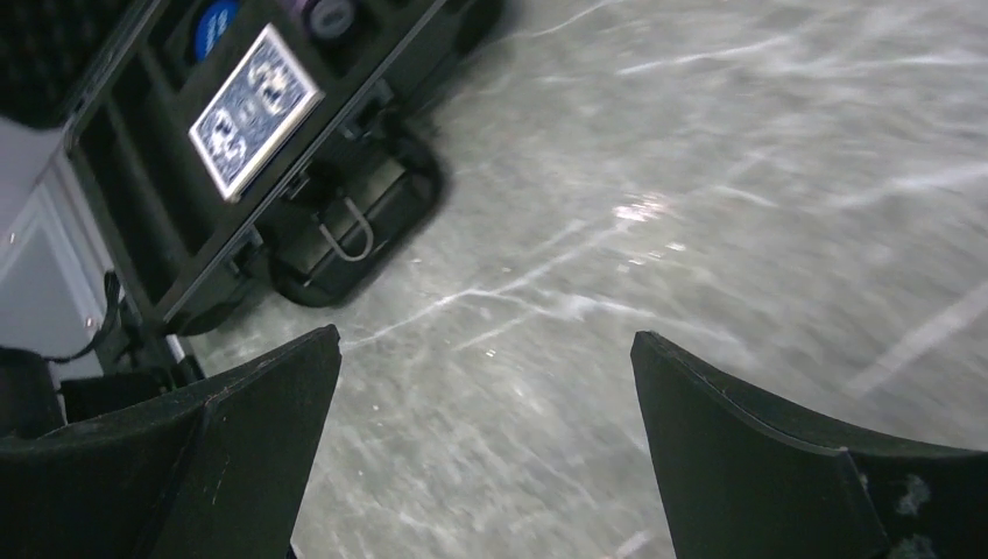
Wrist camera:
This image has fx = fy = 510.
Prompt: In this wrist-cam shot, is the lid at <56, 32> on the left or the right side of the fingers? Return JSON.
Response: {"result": "left"}

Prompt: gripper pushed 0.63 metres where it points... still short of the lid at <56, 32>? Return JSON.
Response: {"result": false}

